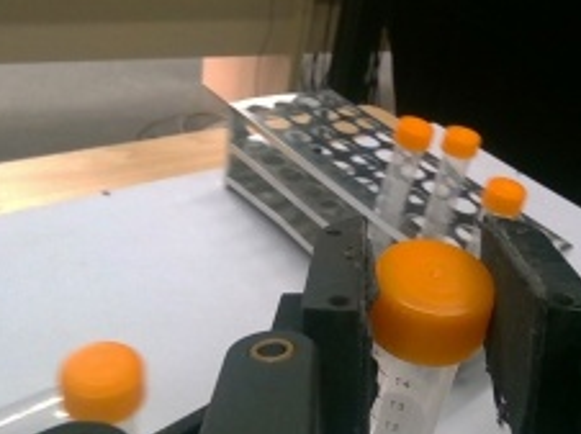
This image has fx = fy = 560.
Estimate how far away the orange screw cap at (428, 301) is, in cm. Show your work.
Physical size ≈ 1.9 cm
Opposite edges: (378, 296), (490, 309)
Size in pixels = √((490 - 378)² + (309 - 296)²) = 113 px
Distance = focal length · physical size / size in pixels = 560 · 1.9 / 113 = 9.4 cm
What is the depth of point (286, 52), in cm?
181.9
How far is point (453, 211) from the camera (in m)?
0.343
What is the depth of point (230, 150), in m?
0.437
